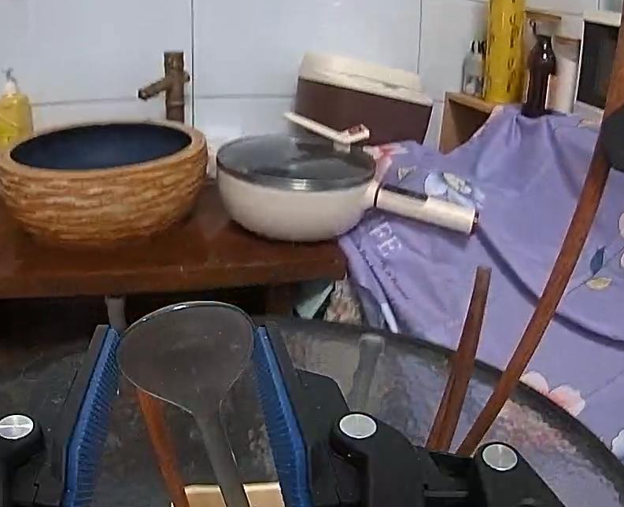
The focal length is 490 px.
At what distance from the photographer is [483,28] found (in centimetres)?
121.3

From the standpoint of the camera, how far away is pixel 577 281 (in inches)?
29.71

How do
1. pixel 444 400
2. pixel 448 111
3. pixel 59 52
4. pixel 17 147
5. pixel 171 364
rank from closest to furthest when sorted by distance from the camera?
pixel 171 364 → pixel 444 400 → pixel 17 147 → pixel 59 52 → pixel 448 111

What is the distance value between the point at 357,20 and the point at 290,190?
60.9 centimetres

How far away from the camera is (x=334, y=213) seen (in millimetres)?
771

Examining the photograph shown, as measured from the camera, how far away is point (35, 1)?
0.809 m

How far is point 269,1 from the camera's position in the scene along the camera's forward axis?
3.262 feet

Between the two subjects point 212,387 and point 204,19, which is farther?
point 204,19

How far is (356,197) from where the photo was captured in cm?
77.5

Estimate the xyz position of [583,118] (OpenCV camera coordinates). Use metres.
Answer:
(0.623, -0.272, 0.924)

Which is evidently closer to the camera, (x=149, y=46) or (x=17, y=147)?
(x=17, y=147)

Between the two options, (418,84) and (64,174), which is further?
(418,84)

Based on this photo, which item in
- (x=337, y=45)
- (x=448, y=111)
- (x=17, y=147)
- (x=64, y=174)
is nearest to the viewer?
(x=64, y=174)

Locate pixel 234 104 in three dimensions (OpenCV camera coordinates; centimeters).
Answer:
(-17.4, -34.7, 107.6)

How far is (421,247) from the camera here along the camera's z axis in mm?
811

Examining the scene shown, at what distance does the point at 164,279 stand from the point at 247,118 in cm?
54.3

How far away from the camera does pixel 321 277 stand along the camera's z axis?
800 millimetres

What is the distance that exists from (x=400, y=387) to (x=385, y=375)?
0.083 ft

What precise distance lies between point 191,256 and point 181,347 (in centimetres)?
63.9

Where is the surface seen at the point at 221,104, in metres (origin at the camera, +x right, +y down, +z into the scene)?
(-0.202, -0.344, 1.067)

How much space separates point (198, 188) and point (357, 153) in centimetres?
29.5

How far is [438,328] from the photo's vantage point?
0.774 meters

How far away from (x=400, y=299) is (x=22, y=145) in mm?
732
